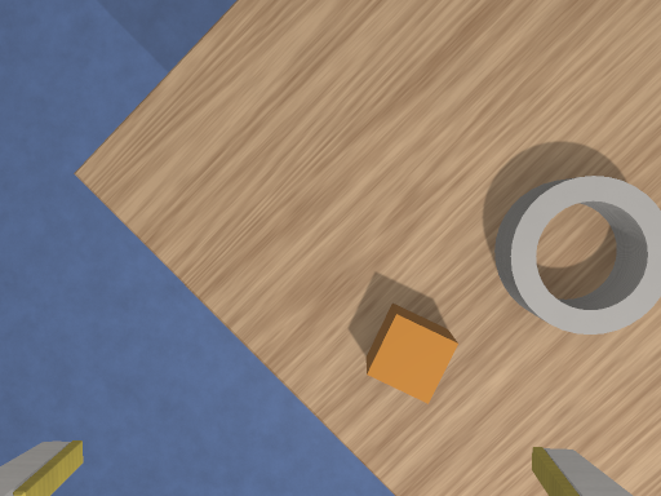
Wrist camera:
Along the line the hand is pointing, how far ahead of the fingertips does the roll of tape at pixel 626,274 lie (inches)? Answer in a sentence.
The gripper's remaining advance to be level with the roll of tape at pixel 626,274 is 12.0 in.
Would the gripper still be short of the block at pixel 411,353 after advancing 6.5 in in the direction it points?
yep
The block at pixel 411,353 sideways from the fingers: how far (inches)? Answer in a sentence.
Centering the tool tip on the block at pixel 411,353 calls for a sideways translation of 2.1 in to the right.
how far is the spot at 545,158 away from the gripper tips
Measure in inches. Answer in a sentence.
From the fingertips, the distance to the spot at 545,158 comes to 14.9 in.
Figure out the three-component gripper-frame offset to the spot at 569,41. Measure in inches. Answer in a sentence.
Expressed in the hand's own frame, the displacement to the spot at 569,41 is 6.9 in to the right, 6.8 in up and 13.1 in forward.
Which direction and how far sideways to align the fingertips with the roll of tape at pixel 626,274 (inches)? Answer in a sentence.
Laterally, the roll of tape at pixel 626,274 lies away from the gripper tips by 8.3 in to the right.
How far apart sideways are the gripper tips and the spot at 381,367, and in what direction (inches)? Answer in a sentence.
I need to move sideways to line up with the spot at 381,367, and the move is 1.3 in to the right.
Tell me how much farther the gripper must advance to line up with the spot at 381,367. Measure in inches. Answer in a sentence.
Moving straight along its axis, the tool tip reaches the level of the spot at 381,367 after 11.1 in.
